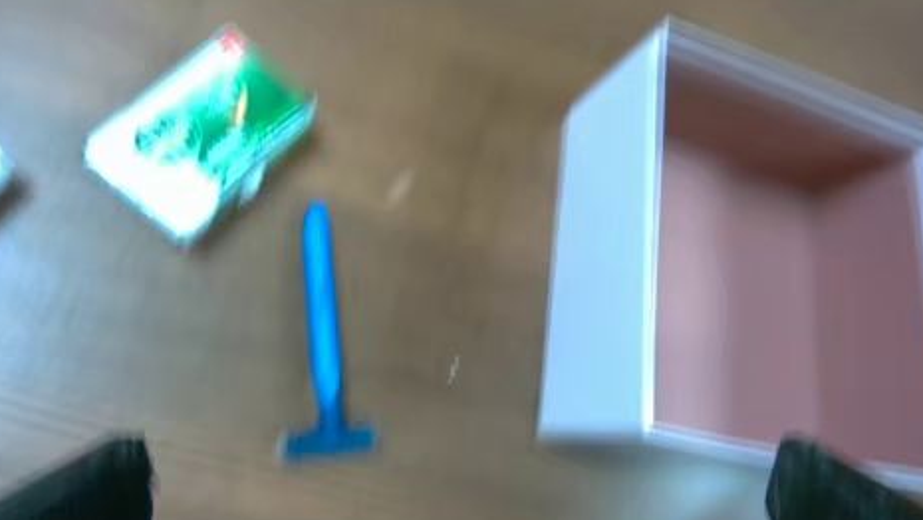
Query: Along the gripper's pointing direction, how far is the fingertip plane from the blue razor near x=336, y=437?
Result: 14.6 cm
Query: how far in front of the tool tip is the container near x=755, y=324, along the approach
Result: 26.3 cm
Query: How far must I translate sideways so my jaws align with the blue razor?
Result: 5.5 cm to the left
